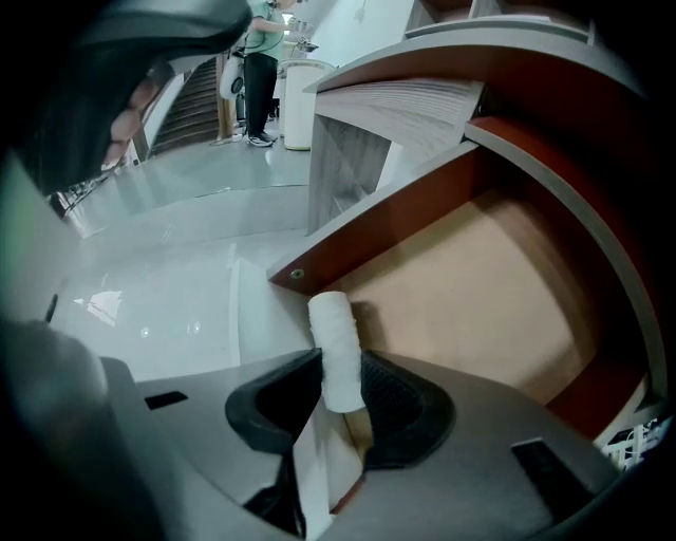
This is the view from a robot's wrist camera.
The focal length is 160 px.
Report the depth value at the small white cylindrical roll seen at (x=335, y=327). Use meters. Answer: Maybe 0.108 m.
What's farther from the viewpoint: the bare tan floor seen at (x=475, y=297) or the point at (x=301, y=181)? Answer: Probably the point at (x=301, y=181).
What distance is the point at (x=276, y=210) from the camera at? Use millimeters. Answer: About 791 mm.
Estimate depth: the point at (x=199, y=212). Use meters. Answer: Depth: 0.624 m.
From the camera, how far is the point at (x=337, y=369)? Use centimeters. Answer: Roughly 10.1 cm.
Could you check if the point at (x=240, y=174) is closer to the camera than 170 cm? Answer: yes
